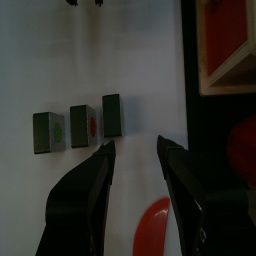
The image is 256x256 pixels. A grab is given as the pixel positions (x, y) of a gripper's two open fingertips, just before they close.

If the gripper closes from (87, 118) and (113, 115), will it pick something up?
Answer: No

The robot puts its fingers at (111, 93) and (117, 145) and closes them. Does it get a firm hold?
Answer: Yes

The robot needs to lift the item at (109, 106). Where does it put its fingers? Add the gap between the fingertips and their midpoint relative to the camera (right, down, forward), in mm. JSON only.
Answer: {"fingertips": [[115, 86], [115, 150]], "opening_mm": 62, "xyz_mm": [-17, -10, 200]}

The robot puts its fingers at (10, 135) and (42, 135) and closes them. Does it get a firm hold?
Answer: No

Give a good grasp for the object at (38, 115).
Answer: [[48, 102], [52, 166]]

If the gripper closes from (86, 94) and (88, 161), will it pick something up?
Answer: Yes

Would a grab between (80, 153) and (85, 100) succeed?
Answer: Yes

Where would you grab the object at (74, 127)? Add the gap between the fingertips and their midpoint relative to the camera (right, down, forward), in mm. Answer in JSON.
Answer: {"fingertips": [[80, 102], [95, 153]], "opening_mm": 54, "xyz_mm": [-54, -1, 202]}

